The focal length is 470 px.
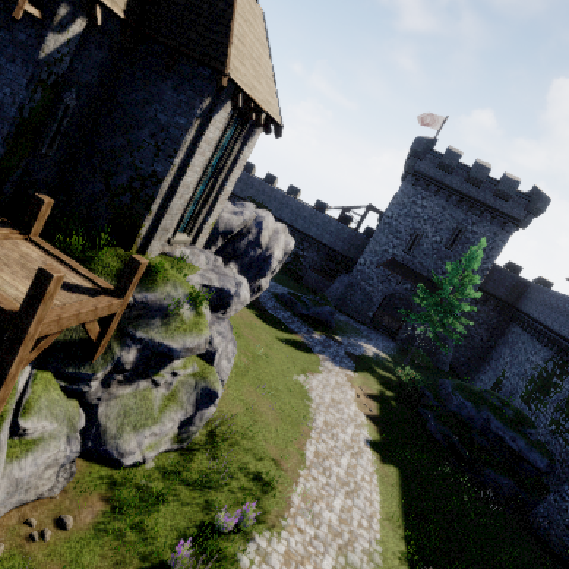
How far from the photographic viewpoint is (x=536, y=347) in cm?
3689

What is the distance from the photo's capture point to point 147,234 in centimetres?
1381

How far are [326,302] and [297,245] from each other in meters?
14.8

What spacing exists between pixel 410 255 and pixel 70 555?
38035mm

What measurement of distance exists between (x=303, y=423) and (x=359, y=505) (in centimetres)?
313

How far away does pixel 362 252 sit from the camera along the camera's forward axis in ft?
154

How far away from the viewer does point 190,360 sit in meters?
14.3

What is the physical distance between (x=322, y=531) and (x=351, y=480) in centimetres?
365

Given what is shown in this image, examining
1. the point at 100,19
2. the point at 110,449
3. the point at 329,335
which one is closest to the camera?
the point at 100,19

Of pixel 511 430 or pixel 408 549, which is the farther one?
pixel 511 430

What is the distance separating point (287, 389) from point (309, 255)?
28.5 m

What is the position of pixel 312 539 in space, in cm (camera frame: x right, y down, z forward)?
(68, 687, 1376)

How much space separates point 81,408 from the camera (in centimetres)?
1124

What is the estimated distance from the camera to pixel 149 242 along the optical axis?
13884mm

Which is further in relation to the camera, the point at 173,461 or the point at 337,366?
the point at 337,366

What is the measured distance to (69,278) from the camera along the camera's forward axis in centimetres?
1037

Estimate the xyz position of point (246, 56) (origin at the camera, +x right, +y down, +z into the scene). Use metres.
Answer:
(-1.18, -7.05, 13.70)

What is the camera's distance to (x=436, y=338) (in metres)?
35.5

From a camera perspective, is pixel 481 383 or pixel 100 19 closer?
pixel 100 19

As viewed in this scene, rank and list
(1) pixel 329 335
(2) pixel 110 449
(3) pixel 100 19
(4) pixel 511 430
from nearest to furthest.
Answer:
(3) pixel 100 19 < (2) pixel 110 449 < (4) pixel 511 430 < (1) pixel 329 335

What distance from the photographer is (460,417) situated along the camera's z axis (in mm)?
27315

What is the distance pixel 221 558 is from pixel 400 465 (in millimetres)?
11851

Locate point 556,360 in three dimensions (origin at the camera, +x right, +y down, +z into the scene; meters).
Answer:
(17.56, 4.71, 33.01)
